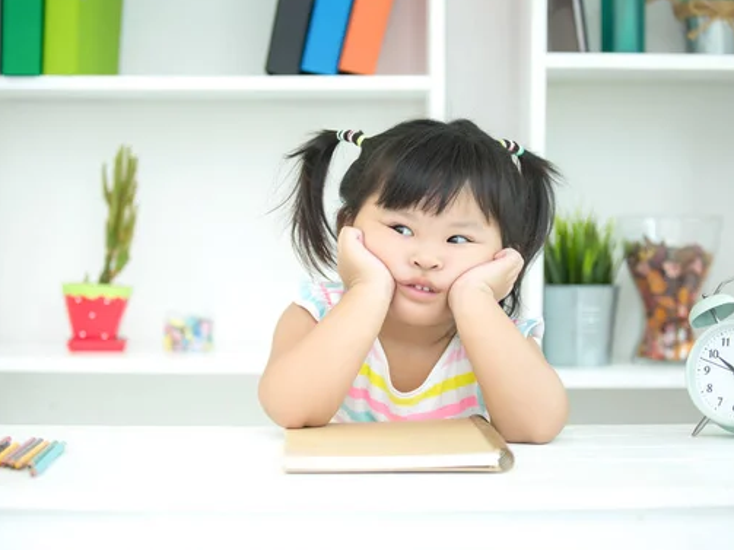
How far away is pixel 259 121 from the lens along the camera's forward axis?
2.26 meters

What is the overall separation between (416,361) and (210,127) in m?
1.06

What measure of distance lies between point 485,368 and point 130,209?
121 centimetres

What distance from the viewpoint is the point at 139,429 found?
1040 millimetres

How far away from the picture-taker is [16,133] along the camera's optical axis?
227cm

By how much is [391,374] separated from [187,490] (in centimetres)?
63

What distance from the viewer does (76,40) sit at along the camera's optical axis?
6.45 ft

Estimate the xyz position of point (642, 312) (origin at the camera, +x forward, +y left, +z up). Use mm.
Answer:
(2045, -542, -75)

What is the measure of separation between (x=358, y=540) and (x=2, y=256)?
173 centimetres

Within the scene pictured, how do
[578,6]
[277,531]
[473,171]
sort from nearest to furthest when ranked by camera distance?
[277,531] → [473,171] → [578,6]

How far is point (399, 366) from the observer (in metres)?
1.38

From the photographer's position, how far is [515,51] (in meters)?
2.15

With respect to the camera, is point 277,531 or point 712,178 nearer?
point 277,531

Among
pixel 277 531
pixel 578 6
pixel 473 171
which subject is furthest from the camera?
pixel 578 6

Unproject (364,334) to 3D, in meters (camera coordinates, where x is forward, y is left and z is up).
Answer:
(1.13, 0.00, -0.06)

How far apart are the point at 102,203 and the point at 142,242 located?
4.8 inches

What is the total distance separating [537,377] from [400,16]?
1.27m

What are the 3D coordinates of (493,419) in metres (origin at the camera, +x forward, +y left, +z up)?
(1.13, -0.14, -0.16)

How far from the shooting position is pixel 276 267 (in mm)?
2262

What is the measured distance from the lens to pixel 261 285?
89.1 inches

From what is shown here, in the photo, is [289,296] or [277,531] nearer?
[277,531]

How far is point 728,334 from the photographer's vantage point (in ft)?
3.60
